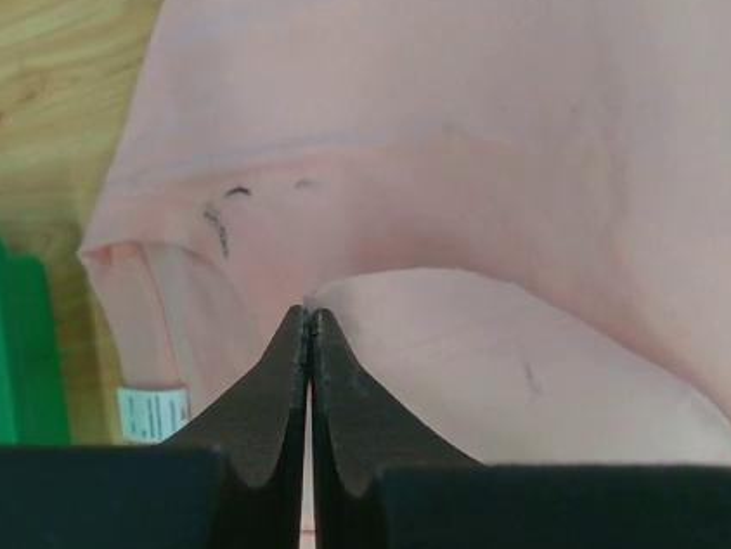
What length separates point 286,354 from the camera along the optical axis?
0.121 meters

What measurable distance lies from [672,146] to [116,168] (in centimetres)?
24.6

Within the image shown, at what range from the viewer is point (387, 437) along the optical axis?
87 mm

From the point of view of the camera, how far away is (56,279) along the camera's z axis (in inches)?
12.46

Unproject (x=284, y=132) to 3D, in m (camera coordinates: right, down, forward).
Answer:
(-0.037, -0.065, 0.303)

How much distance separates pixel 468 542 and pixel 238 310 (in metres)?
0.284

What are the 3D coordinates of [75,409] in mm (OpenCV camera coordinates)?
(-140, 65, 318)

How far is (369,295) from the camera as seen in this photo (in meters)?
0.202

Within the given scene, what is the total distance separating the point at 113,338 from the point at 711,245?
0.267m

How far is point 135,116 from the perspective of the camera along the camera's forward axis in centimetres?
30.9

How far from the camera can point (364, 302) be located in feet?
0.662

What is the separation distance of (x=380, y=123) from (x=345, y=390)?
213 mm

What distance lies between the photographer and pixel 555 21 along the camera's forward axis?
289mm

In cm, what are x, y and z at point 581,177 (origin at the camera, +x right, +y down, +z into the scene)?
(9.0, -4.1, 29.0)

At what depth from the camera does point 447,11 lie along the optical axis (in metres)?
0.293

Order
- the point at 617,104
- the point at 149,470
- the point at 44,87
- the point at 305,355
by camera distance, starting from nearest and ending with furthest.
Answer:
1. the point at 149,470
2. the point at 305,355
3. the point at 617,104
4. the point at 44,87

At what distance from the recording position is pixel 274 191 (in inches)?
11.99

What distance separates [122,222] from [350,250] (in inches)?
4.32

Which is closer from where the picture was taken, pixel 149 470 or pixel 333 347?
pixel 149 470

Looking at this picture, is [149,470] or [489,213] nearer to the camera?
[149,470]

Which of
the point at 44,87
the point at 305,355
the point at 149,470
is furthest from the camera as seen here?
the point at 44,87

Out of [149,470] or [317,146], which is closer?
[149,470]
